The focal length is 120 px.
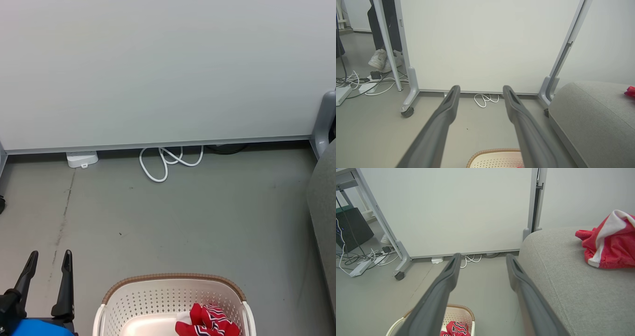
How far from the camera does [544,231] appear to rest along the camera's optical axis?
0.47 metres

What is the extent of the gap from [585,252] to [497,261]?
63.2 cm

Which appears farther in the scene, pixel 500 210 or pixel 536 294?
pixel 500 210

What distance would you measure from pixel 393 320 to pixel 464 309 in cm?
44.1

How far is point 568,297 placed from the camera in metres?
0.22

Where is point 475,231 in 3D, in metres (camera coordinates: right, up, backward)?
(-0.064, 0.139, -0.784)

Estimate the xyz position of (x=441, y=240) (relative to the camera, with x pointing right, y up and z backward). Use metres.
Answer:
(-0.314, 0.088, -0.836)

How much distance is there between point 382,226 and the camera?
89.9 cm

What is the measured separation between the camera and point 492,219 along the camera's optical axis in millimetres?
729

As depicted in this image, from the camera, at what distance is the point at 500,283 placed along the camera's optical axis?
0.71 m

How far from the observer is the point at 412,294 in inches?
28.13

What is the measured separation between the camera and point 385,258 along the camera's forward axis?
1.11 metres

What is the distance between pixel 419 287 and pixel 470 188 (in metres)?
0.70

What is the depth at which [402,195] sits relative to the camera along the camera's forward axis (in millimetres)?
668

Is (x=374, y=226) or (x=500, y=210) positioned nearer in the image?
(x=500, y=210)

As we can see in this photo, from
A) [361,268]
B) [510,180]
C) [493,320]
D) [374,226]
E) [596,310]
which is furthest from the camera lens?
[374,226]

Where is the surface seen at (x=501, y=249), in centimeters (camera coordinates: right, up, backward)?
(12.7, 2.1, -85.4)

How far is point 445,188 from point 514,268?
27.91 inches

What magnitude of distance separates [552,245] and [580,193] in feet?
1.64

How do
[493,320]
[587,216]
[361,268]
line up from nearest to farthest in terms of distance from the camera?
1. [493,320]
2. [587,216]
3. [361,268]

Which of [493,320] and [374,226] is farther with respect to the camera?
[374,226]

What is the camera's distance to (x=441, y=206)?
0.70 m

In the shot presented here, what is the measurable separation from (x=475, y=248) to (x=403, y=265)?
57.6 cm
